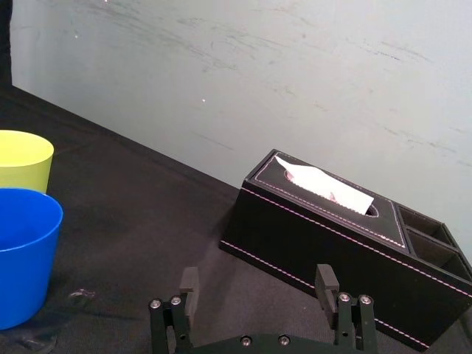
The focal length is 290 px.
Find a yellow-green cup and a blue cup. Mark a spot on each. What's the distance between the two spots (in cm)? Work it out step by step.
Yellow-green cup: pixel (25, 151), depth ≈ 26.8 cm
Blue cup: pixel (32, 215), depth ≈ 20.8 cm
Offset in the image plane ≈ 7.2 cm
Depth offset = 26.8 - 20.8 = 6.0 cm
Distance = sqrt(offset in the image plane^2 + depth offset^2) = sqrt(7.2^2 + 6.0^2) = 9.4 cm
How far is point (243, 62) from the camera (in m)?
0.650
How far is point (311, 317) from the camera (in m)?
0.291
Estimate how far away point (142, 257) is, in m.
0.292
